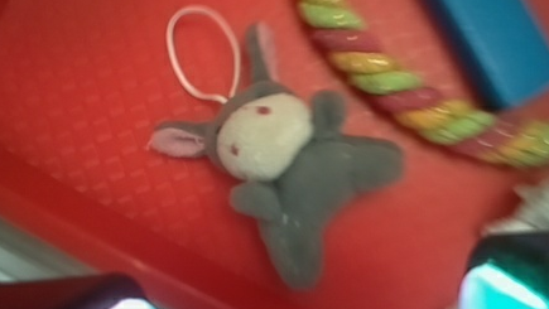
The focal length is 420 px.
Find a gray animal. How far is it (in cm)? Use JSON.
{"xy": [292, 159], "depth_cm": 12.8}
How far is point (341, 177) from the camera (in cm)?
13.6
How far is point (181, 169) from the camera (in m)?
0.16
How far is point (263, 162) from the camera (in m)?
0.12
